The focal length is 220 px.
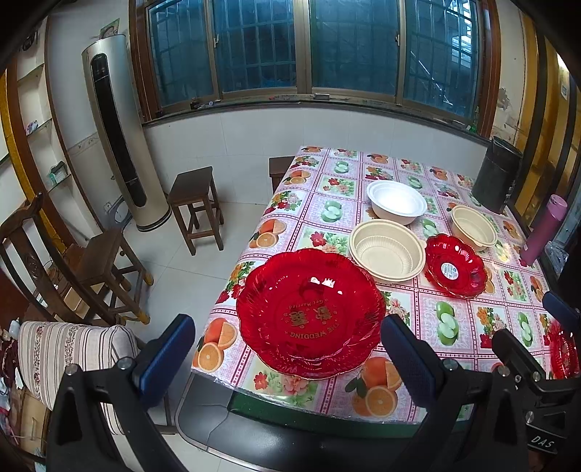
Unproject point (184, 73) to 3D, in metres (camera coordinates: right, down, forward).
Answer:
(-0.831, -1.412, 1.233)

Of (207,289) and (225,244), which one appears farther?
(225,244)

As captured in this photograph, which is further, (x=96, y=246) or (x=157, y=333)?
(x=157, y=333)

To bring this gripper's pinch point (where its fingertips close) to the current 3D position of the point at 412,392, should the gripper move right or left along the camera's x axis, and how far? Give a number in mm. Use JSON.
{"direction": "right", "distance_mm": 51}

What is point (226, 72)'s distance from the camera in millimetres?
1225

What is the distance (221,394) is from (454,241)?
0.516m

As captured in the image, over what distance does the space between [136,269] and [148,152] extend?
0.969 metres

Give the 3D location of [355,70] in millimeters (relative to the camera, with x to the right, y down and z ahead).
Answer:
(440, -1153, 1043)

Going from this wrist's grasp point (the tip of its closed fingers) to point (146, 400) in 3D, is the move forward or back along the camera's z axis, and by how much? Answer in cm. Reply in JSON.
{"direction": "back", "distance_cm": 7.7}

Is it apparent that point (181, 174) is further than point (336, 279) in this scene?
Yes

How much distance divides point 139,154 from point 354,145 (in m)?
1.601

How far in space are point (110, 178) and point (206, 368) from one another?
201.0cm

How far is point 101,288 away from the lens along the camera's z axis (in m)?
1.161

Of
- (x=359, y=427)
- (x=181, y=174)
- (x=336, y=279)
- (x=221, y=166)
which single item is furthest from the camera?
(x=221, y=166)

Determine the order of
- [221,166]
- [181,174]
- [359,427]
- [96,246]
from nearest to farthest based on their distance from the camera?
[359,427]
[96,246]
[181,174]
[221,166]

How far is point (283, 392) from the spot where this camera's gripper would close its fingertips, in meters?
0.189

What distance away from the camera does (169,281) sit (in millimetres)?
1333

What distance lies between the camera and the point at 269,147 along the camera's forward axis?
57.11 inches

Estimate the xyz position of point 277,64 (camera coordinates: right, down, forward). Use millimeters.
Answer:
(-68, -1281, 1157)

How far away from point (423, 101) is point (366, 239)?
1.429 m

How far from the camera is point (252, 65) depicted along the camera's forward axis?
1183 millimetres

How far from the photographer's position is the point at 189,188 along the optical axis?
4.057ft

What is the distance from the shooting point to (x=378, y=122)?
1.152m

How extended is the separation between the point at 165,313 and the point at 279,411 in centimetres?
120.1

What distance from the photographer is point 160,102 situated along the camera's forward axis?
4.547ft

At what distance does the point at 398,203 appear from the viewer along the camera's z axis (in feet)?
1.600

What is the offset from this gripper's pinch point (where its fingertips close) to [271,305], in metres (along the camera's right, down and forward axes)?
(-0.025, 0.051, 0.200)
